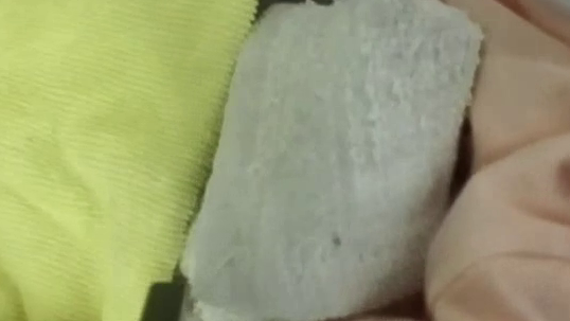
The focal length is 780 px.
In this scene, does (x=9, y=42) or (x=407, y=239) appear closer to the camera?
(x=407, y=239)

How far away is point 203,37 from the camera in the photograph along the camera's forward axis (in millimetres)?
193

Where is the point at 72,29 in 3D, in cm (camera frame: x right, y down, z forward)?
(-5.3, -3.3, 19.4)

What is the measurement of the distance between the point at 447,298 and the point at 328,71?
0.184ft

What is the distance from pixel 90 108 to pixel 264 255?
61 mm

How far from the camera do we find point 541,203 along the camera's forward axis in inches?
6.03

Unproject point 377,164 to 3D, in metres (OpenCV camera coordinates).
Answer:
(0.020, 0.001, 0.168)

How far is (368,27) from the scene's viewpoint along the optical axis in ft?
0.568

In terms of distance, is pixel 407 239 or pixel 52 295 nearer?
pixel 407 239

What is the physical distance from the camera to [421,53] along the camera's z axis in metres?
0.172

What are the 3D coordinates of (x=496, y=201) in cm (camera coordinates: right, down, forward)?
(4.1, 0.8, 15.5)

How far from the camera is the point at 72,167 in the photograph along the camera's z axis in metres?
0.202

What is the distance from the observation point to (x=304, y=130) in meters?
0.175

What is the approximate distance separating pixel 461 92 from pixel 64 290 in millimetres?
116

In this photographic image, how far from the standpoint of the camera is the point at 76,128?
19.9cm

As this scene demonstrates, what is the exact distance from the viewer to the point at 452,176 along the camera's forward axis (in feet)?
0.575

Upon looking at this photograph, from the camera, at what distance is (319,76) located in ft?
0.575

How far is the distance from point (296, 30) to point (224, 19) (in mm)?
21

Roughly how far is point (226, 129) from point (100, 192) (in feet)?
0.124

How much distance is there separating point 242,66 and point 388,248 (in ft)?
0.187

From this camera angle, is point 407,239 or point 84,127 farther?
point 84,127
